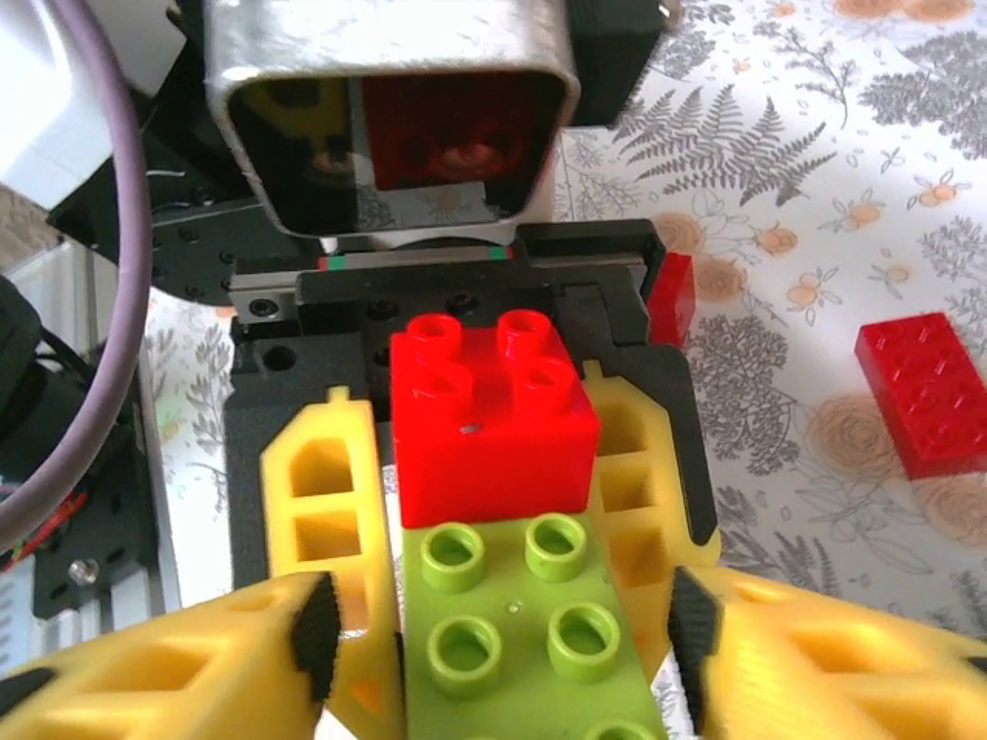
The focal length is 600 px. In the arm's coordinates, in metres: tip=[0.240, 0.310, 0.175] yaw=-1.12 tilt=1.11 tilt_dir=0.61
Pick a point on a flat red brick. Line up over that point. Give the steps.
Flat red brick: pixel (926, 393)
Going straight down, the gripper lands at: (505, 598)
Error right in the picture: about 0.129 m
Error up in the picture: about 0.101 m
Picture right, in the arm's axes = (cos(yaw), sin(yaw)) = (cos(-1.12), sin(-1.12)) = (0.436, -0.900)
Picture up, in the arm's axes = (-sin(yaw), cos(yaw)) = (0.900, 0.436)
Move = error right * picture right + error up * picture up = 0.129 * (0.436, -0.900) + 0.101 * (0.900, 0.436) = (0.147, -0.072) m
Goal = tip + move = (0.240, 0.310) + (0.147, -0.072) = (0.387, 0.238) m
Distance to move = sqrt(0.147^2 + (-0.072)^2) = 0.164 m
Lined up before moving (within 0.02 m)? 0.164 >= 0.02, so no
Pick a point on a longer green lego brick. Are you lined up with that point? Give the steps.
Longer green lego brick: pixel (526, 632)
Going straight down, the gripper lands at: (505, 598)
Error right in the picture: about 0.005 m
Error up in the picture: about -0.007 m
Picture right, in the arm's axes = (cos(yaw), sin(yaw)) = (cos(-1.12), sin(-1.12)) = (0.436, -0.900)
Picture up, in the arm's axes = (-sin(yaw), cos(yaw)) = (0.900, 0.436)
Move = error right * picture right + error up * picture up = 0.005 * (0.436, -0.900) + (-0.007) * (0.900, 0.436) = (-0.004, -0.008) m
Goal = tip + move = (0.240, 0.310) + (-0.004, -0.008) = (0.236, 0.302) m
Distance to move = sqrt((-0.004)^2 + (-0.008)^2) = 0.009 m
Lined up (within 0.02 m)? 0.009 < 0.02, so yes
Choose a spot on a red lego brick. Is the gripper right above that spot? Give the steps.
Red lego brick: pixel (491, 449)
Going straight down, the gripper lands at: (505, 598)
Error right in the picture: about 0.004 m
Error up in the picture: about 0.017 m
Picture right, in the arm's axes = (cos(yaw), sin(yaw)) = (cos(-1.12), sin(-1.12)) = (0.436, -0.900)
Picture up, in the arm's axes = (-sin(yaw), cos(yaw)) = (0.900, 0.436)
Move = error right * picture right + error up * picture up = 0.004 * (0.436, -0.900) + 0.017 * (0.900, 0.436) = (0.017, 0.004) m
Goal = tip + move = (0.240, 0.310) + (0.017, 0.004) = (0.257, 0.314) m
Distance to move = sqrt(0.017^2 + 0.004^2) = 0.017 m
Lined up (within 0.02 m)? 0.017 < 0.02, so yes
